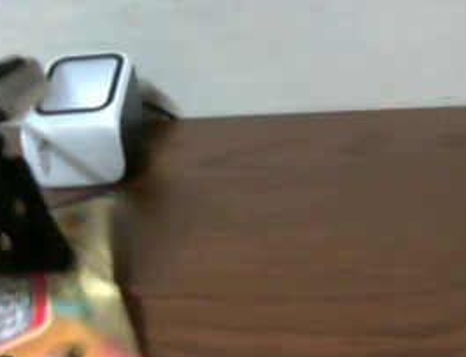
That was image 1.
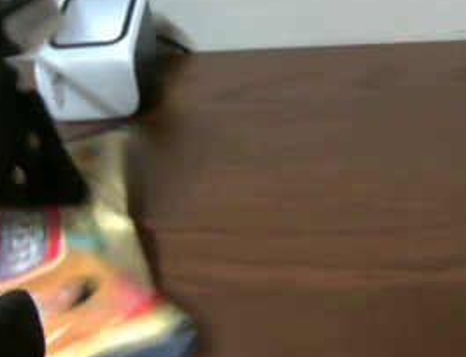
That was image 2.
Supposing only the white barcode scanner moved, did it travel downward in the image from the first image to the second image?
no
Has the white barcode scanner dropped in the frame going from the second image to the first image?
yes
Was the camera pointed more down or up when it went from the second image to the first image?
up
